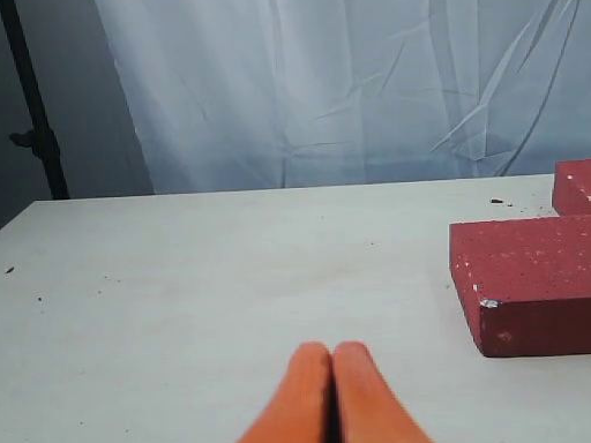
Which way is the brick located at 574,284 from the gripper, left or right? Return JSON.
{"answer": "right"}
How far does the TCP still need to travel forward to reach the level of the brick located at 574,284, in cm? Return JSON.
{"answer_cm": 25.7}
